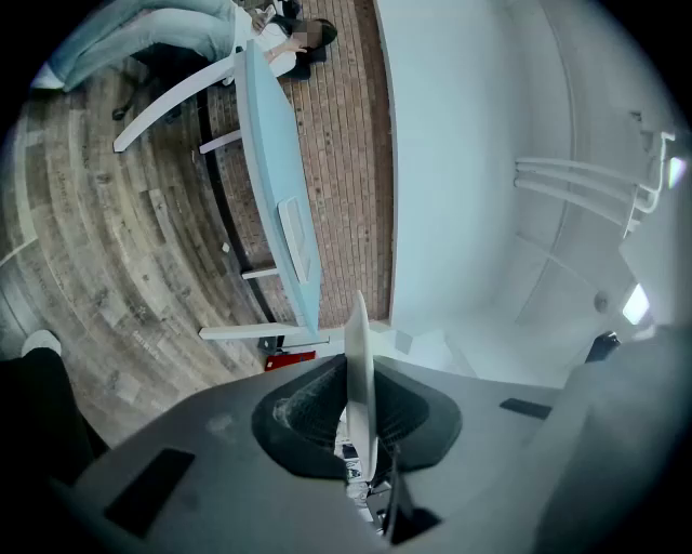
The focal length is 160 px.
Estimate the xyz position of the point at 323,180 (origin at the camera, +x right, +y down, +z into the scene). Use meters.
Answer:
(-0.188, -0.736, 1.140)

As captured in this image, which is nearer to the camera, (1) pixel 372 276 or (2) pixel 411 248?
(2) pixel 411 248

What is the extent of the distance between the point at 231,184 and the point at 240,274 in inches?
30.84

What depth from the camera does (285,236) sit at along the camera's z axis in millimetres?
518

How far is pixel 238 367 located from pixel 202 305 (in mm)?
571

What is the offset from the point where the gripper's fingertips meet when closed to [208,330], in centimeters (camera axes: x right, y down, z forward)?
(-86.6, 28.1, 68.1)

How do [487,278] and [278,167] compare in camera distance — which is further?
[487,278]

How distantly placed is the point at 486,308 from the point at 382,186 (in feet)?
7.738

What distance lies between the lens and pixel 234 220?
3.849 feet

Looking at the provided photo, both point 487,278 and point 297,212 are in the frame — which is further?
point 487,278

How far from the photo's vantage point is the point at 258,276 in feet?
4.501

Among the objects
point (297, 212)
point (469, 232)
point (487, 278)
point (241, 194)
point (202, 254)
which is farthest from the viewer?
point (487, 278)

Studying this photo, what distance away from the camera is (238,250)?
1.310m

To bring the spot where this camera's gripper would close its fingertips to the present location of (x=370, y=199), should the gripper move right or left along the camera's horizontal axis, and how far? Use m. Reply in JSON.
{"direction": "right", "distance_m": 0.173}

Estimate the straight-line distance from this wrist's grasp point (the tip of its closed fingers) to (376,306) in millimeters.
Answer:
1833

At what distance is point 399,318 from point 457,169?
1631 millimetres

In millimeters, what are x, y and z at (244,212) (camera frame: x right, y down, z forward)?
(-849, -521, 1161)

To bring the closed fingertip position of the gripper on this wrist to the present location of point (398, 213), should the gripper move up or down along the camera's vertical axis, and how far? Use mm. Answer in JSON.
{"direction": "up", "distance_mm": 549}

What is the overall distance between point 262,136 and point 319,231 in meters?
0.989

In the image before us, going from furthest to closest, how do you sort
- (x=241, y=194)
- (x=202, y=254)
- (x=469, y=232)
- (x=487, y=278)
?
(x=487, y=278) → (x=469, y=232) → (x=241, y=194) → (x=202, y=254)

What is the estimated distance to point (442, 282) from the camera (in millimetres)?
1663

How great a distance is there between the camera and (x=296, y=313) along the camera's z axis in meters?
0.738

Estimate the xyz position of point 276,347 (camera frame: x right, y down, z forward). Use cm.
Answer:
(-79.8, 79.8, 163.8)

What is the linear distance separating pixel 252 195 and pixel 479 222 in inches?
82.11

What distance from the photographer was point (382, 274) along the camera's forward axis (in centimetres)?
166.1

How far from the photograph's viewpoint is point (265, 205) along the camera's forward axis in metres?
0.470

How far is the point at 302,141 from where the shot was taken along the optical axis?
0.967 metres
